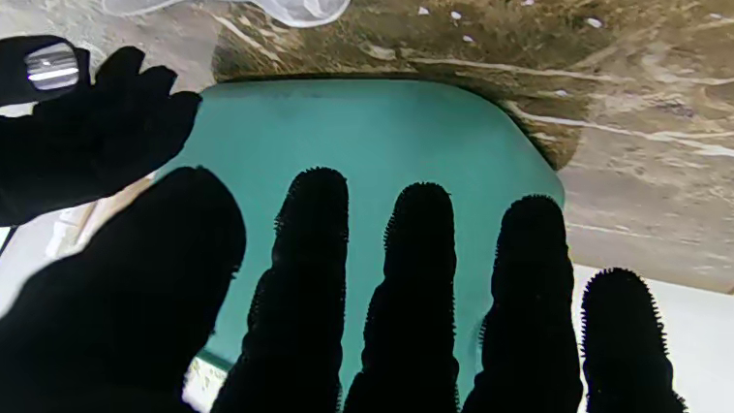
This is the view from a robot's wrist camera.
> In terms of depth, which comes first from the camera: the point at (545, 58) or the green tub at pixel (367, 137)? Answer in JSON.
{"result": "point at (545, 58)"}
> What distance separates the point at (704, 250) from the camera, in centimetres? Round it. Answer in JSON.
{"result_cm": 38}
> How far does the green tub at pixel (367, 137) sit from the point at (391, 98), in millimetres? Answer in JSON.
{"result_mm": 21}
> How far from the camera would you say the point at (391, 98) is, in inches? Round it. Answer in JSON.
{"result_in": 9}
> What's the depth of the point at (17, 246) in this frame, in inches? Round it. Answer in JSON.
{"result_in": 41}
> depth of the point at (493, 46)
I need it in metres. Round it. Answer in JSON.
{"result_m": 0.21}
